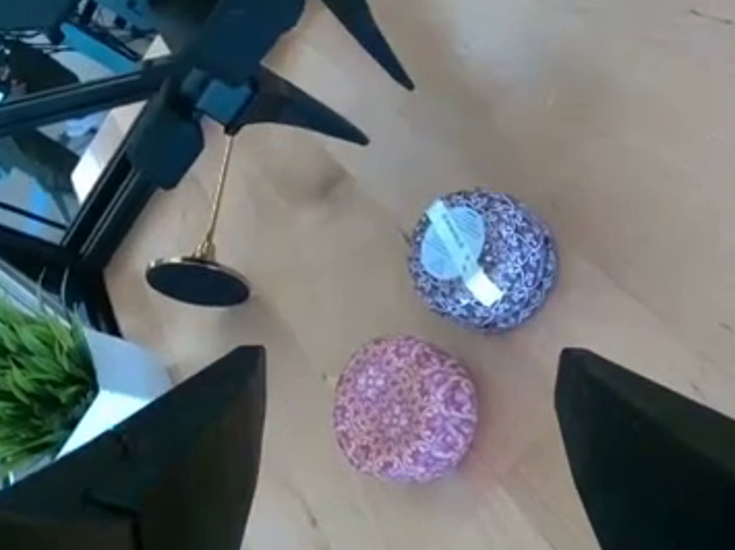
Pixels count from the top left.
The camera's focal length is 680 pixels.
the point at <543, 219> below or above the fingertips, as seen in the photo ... above
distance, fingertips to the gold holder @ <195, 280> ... 33.0 cm
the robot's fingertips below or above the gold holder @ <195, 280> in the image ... below
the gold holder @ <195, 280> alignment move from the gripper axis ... 11.1 cm to the left and 10.2 cm down
